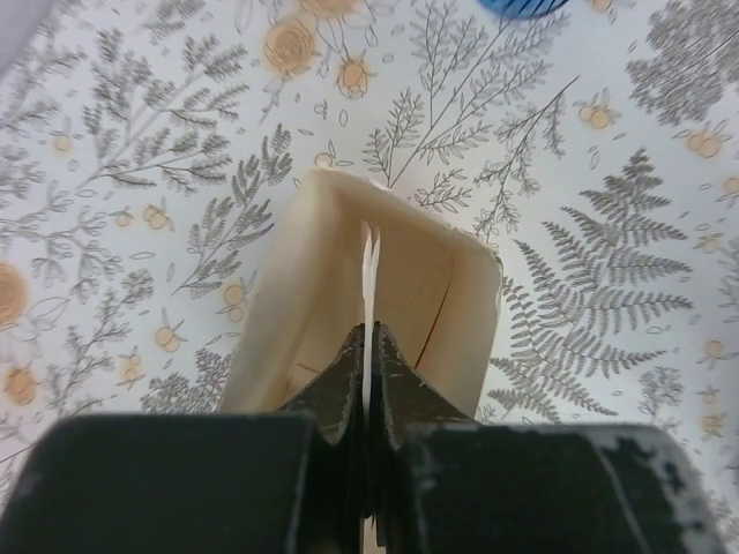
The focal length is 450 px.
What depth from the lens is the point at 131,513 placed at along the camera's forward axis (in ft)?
0.10

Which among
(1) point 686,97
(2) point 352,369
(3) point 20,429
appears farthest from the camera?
(3) point 20,429

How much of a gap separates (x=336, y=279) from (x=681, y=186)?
0.630ft

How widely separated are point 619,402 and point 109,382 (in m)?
0.29

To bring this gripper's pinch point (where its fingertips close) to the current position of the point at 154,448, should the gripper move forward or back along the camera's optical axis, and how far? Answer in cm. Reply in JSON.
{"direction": "back", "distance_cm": 11.7}

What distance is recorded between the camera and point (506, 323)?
249 millimetres

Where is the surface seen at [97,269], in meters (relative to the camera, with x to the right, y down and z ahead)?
(-0.159, -0.005, 0.256)

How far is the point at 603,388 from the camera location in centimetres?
24.9

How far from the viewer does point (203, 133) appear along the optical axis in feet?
0.82

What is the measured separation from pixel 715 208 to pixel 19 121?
38.7cm

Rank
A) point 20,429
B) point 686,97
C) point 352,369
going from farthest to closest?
1. point 20,429
2. point 686,97
3. point 352,369

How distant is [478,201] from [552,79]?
7.6cm

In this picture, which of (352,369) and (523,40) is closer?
(352,369)

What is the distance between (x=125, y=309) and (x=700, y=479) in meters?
0.34

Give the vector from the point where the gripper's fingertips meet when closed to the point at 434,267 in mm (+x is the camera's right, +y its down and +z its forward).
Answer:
(33, -26, 93)

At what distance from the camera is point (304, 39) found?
24.4 centimetres

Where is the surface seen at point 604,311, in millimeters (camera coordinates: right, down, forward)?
(125, 18, 246)

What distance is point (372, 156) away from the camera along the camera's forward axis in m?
0.25

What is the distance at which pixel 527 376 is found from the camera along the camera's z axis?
25.0 centimetres

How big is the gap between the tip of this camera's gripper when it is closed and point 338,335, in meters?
0.10

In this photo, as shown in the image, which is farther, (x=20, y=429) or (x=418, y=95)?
(x=20, y=429)

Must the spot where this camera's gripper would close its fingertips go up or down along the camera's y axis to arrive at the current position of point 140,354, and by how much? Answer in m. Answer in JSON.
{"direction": "down", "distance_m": 0.024}

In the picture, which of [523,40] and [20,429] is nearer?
[523,40]

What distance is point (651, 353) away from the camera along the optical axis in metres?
0.25

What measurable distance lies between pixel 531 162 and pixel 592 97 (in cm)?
4.7

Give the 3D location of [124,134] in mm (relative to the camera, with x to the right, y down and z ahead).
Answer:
(-141, -80, 251)

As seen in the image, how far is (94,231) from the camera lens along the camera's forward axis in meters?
0.26
